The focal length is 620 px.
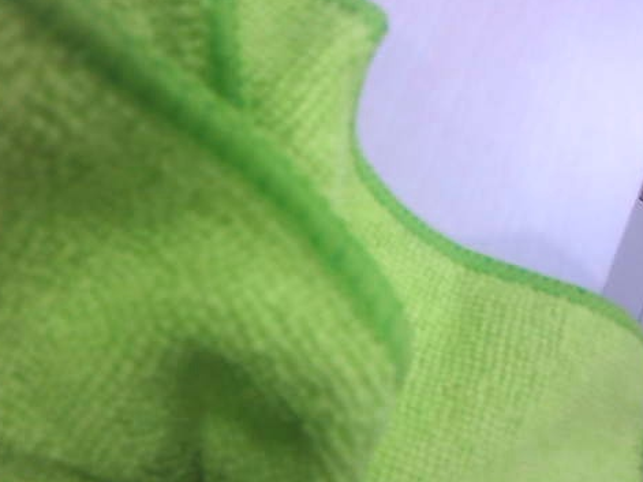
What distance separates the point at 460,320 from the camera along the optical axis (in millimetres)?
127

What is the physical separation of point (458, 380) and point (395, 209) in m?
0.036

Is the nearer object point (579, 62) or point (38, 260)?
point (38, 260)

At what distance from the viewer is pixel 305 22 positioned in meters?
0.118

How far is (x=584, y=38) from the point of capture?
160 millimetres

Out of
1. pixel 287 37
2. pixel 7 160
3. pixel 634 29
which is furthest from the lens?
pixel 634 29

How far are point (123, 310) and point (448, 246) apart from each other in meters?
0.069

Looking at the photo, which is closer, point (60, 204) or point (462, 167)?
point (60, 204)

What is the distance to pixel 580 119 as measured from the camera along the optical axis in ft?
0.501

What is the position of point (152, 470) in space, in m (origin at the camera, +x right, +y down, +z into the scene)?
(-0.025, 0.034, 0.091)

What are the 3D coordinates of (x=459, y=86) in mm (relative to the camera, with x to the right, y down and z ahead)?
(30, -34, 138)

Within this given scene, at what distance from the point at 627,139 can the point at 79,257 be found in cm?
13.5

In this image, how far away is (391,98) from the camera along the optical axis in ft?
0.421

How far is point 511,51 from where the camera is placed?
14.7 cm

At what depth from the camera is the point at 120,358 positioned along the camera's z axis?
3.49 inches

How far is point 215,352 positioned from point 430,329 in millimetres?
52

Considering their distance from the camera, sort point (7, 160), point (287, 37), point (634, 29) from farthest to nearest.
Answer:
point (634, 29) > point (287, 37) > point (7, 160)

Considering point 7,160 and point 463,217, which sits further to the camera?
point 463,217

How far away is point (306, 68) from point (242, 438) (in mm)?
65

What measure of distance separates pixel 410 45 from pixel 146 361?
0.086 meters

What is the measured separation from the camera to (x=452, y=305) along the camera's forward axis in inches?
5.01

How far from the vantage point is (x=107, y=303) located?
0.089 meters

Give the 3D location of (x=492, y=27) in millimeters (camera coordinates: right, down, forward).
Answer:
(40, -49, 146)
